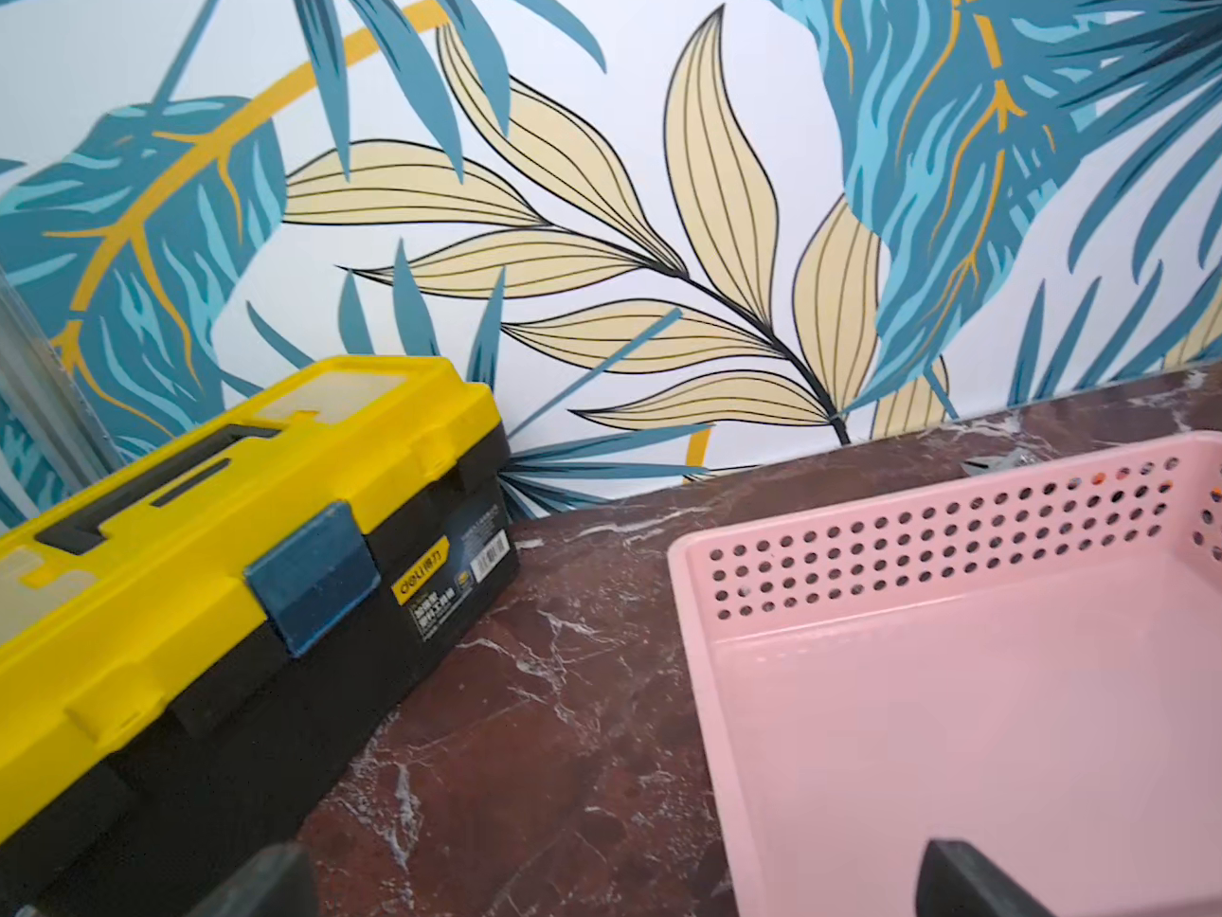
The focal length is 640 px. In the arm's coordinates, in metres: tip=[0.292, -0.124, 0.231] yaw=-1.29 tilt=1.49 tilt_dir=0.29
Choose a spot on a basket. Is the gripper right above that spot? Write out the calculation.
Basket: pixel (688, 574)
Where the gripper would land: below the picture
Error right in the picture ~ 0.024 m
Error up in the picture ~ 0.240 m
Picture right, in the arm's axes = (cos(yaw), sin(yaw)) = (cos(-1.29), sin(-1.29)) = (0.277, -0.961)
Picture up, in the arm's axes = (-sin(yaw), cos(yaw)) = (0.961, 0.277)
Move = error right * picture right + error up * picture up = 0.024 * (0.277, -0.961) + 0.240 * (0.961, 0.277) = (0.237, 0.043) m
Target = tip + move = (0.292, -0.124) + (0.237, 0.043) = (0.529, -0.081) m
Distance to move = sqrt(0.237**2 + 0.043**2) = 0.241 m
Lined up (within 0.02 m)? 0.241 >= 0.02, so no
